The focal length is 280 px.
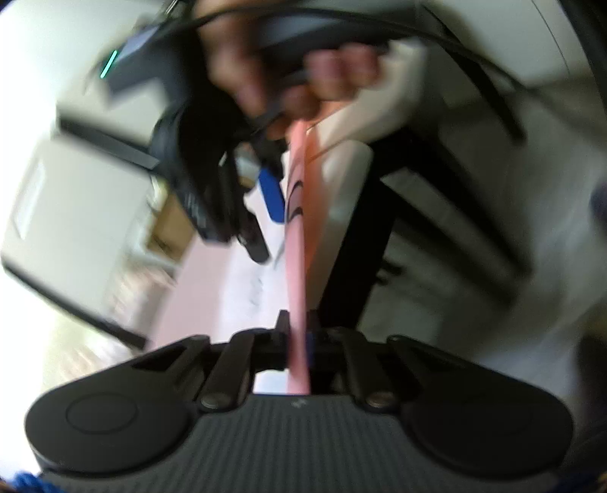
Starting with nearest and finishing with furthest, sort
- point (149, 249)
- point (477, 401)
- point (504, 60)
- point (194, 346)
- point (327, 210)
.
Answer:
point (477, 401) → point (194, 346) → point (327, 210) → point (504, 60) → point (149, 249)

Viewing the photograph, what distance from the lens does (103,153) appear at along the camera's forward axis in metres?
0.434

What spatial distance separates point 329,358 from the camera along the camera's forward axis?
3.64 inches

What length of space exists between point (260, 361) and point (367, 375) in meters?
0.040

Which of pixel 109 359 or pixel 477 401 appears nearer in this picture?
pixel 477 401

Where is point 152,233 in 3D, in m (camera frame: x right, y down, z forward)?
(-0.518, -0.065, 0.873)

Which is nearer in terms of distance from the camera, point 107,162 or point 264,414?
point 264,414

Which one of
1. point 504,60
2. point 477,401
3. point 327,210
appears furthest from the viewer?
point 504,60

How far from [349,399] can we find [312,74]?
0.430 feet

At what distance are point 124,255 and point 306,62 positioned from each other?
500 mm

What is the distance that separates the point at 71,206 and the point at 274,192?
47.3 cm

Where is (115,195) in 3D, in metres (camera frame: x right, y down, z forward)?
(-0.363, -0.111, 0.452)

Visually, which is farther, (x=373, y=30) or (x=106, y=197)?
(x=106, y=197)

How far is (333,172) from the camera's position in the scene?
225 mm

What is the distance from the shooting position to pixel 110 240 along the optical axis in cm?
45.0

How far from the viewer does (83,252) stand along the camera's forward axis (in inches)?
16.84

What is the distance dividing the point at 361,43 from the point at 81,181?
57.3cm

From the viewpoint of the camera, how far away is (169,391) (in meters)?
0.060

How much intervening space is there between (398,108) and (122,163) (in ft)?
1.665

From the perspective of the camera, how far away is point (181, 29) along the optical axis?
8.9cm

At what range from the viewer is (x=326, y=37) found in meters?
0.097

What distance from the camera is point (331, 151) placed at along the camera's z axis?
0.248m

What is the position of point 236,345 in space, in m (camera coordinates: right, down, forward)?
(-0.021, 0.031, 0.087)
